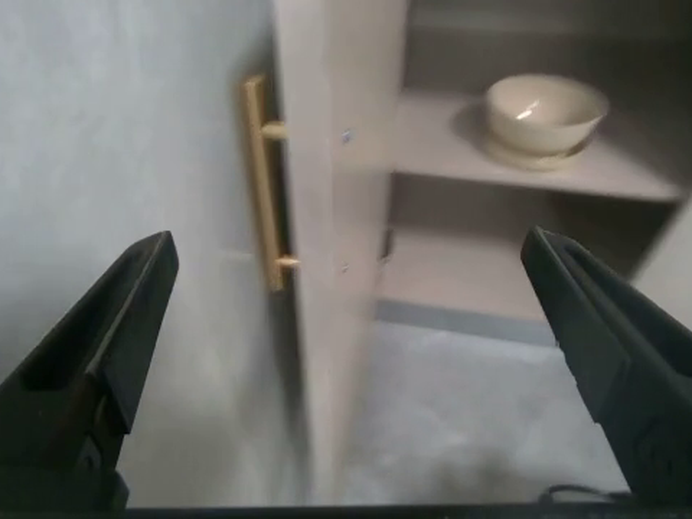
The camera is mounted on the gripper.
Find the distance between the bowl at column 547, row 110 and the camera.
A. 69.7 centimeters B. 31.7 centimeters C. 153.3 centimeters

A. 69.7 centimeters

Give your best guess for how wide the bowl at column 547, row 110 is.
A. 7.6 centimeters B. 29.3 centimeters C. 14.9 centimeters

C. 14.9 centimeters

